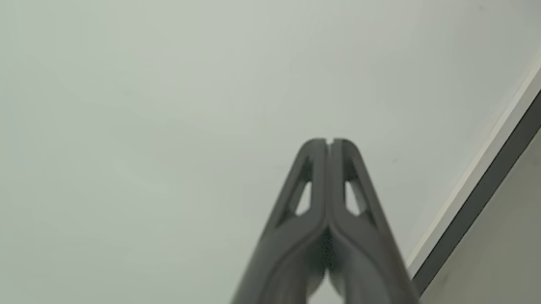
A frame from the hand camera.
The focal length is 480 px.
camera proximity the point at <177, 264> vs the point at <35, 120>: the point at <35, 120>
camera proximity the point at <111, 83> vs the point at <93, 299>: the point at <111, 83>
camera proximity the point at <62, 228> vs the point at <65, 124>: the point at <65, 124>
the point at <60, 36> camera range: 657 mm
